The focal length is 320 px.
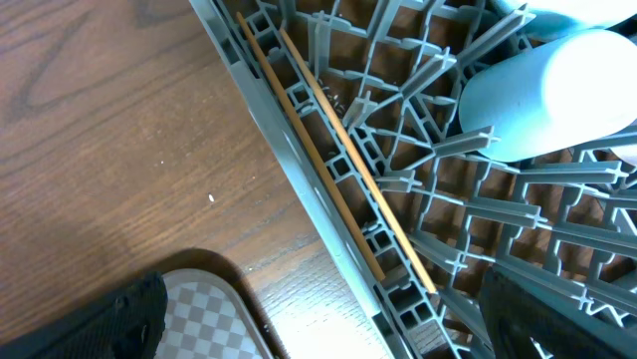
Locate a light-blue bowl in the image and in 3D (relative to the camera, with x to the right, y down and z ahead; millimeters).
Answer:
(547, 90), at (123, -47, 170)

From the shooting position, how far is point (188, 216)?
0.279 meters

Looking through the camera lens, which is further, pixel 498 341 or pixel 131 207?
pixel 131 207

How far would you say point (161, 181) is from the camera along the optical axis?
27.9 cm

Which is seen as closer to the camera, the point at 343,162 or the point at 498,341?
the point at 498,341

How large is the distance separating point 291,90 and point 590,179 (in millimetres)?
209

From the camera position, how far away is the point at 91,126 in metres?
0.280

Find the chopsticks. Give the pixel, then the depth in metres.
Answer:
(350, 148), 0.253 metres

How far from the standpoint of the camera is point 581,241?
0.241 m

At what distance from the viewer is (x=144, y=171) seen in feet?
0.917

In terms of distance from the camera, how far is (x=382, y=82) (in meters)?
0.263

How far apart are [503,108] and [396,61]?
10.5cm

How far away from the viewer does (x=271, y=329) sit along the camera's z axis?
27.7cm

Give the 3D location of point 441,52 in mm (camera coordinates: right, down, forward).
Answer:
(102, -102, 261)

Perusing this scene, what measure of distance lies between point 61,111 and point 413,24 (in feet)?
1.037

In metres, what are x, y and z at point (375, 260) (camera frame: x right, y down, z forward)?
(0.049, 0.068, 0.265)

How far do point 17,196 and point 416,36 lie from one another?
0.374 metres

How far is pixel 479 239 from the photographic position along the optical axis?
275 millimetres

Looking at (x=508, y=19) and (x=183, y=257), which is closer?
(x=508, y=19)
